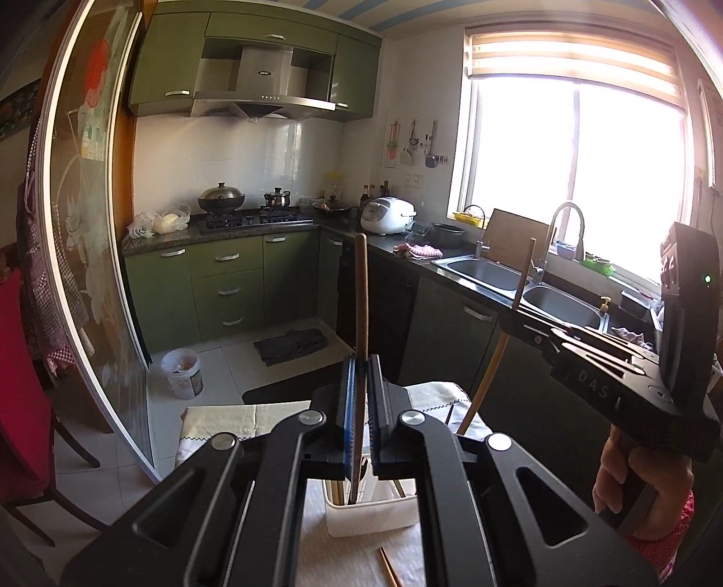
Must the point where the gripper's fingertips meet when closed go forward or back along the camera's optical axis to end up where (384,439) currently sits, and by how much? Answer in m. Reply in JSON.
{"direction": "back", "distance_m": 0.056}

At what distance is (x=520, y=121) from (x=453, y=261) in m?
0.979

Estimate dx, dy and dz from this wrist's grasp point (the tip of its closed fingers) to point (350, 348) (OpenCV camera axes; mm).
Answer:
(-54, 317, 1702)

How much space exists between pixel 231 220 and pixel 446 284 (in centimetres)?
137.7

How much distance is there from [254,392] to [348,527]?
4.385 feet

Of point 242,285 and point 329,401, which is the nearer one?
point 329,401

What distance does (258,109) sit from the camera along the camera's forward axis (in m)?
1.447

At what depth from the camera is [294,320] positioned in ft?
6.547

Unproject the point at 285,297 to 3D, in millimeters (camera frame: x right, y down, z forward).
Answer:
(-501, 12, 1861)

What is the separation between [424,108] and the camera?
153.3 centimetres

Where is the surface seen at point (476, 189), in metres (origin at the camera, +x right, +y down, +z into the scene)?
(0.727, -0.660, 1.533)

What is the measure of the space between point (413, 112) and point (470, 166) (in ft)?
1.883

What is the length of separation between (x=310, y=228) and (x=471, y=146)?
1.175 meters

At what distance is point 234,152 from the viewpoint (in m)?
1.700

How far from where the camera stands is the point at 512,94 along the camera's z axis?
3.730 ft

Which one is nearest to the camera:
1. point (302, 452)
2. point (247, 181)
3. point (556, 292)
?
point (302, 452)

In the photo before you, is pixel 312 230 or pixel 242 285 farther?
pixel 312 230

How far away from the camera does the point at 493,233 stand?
4.454 ft

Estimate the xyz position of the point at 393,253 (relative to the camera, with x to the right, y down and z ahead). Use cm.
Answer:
(15.8, -19.8, 126.9)

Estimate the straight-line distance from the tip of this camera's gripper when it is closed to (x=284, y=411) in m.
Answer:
0.437

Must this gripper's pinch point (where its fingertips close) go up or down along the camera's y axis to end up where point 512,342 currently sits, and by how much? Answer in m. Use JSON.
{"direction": "down", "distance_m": 0.129}

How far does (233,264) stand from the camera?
60.73 inches

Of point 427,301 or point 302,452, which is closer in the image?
point 302,452

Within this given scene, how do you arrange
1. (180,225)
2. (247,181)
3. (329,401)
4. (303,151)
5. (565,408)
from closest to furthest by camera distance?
1. (329,401)
2. (565,408)
3. (180,225)
4. (247,181)
5. (303,151)

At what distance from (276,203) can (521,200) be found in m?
1.572

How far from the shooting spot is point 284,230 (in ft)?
5.427

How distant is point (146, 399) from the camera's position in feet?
3.585
